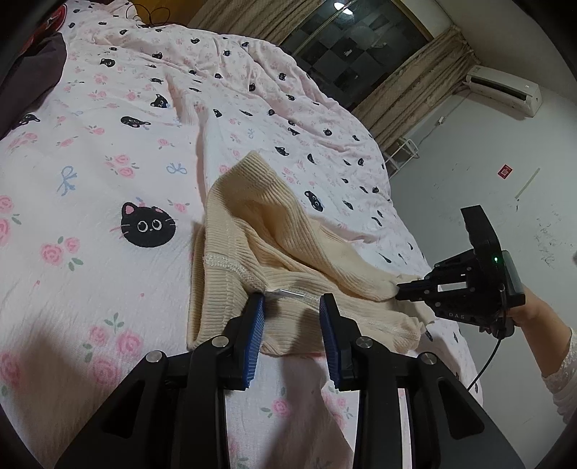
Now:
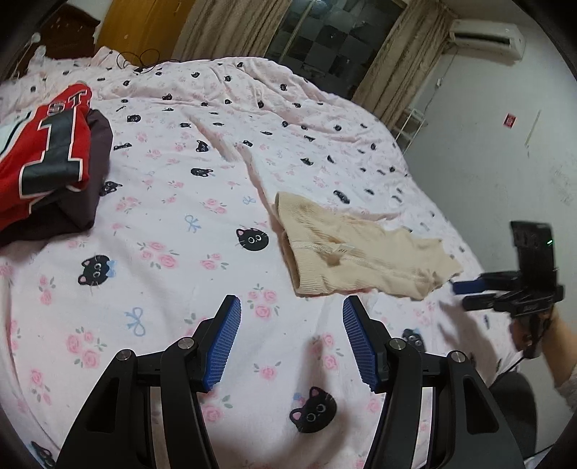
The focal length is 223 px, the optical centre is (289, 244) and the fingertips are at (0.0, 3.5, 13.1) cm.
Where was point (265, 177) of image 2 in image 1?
[215, 146]
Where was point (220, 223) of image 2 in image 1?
[109, 189]
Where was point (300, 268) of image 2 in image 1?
[206, 308]
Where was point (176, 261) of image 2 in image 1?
[10, 232]
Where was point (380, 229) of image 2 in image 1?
[354, 252]
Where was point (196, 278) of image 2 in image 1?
[20, 272]
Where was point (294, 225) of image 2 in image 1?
[223, 222]
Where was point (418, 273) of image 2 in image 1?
[402, 325]
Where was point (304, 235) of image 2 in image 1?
[231, 243]
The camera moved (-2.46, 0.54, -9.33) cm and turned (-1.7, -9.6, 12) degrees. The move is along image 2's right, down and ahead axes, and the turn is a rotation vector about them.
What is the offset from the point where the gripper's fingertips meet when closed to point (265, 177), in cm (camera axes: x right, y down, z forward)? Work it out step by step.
Same point in image 1: (215, 146)
Lens distortion: too large to triangulate
Estimated depth ≈ 27.5 cm
Right of the camera ≈ -3.1 cm
Down from the camera ≈ -8.6 cm
Offset = (right, down, depth) - fingertips = (-3.1, -8.6, 27.5) - (0.0, 3.5, 13.1) = (-3.1, -12.1, 14.4) cm
Would closing now pinch that exact spot? no
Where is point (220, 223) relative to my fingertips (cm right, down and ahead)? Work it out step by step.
Same point in image 1: (109, 189)
Lens distortion: too large to triangulate
Estimated depth ≈ 19.8 cm
Right of the camera ≈ -6.4 cm
Down from the camera ≈ -1.9 cm
Offset = (right, down, depth) - fingertips = (-6.4, -1.9, 19.8) - (0.0, 3.5, 13.1) = (-6.4, -5.4, 6.7) cm
Would closing now pinch that exact spot? no
